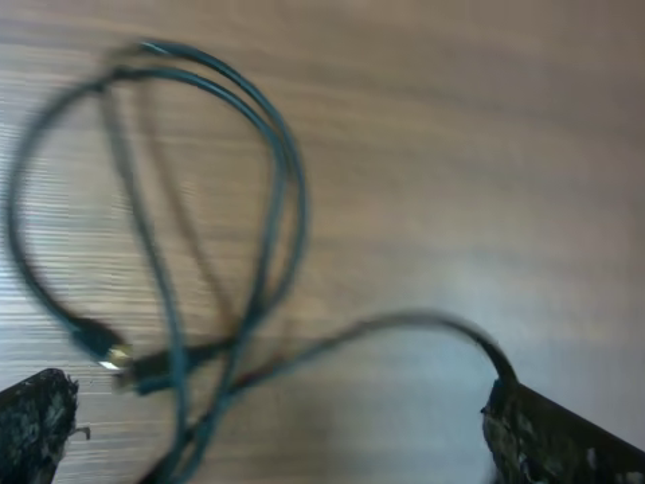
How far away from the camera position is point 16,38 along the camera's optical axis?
0.213m

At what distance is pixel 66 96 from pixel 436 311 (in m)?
0.247

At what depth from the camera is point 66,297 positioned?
0.210 m

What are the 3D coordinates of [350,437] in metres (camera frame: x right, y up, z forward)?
(0.015, -0.114, 0.254)

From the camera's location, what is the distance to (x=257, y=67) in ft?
0.839

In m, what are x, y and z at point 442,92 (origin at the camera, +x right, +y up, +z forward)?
(0.079, 0.100, 0.298)

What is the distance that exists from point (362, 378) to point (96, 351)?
0.487ft

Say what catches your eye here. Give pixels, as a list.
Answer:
- cables (255,202)

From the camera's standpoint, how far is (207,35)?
0.812ft

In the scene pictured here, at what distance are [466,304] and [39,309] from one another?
0.815 ft

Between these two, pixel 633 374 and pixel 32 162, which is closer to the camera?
pixel 32 162

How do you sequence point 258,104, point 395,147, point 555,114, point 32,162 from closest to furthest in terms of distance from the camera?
point 32,162 < point 258,104 < point 395,147 < point 555,114

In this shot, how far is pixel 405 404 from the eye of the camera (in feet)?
0.879

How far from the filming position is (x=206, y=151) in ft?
0.791

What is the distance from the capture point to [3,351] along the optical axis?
0.198m

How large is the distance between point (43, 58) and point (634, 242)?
1.350 ft

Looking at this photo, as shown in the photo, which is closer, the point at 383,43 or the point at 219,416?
the point at 219,416

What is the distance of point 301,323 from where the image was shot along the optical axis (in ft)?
0.823
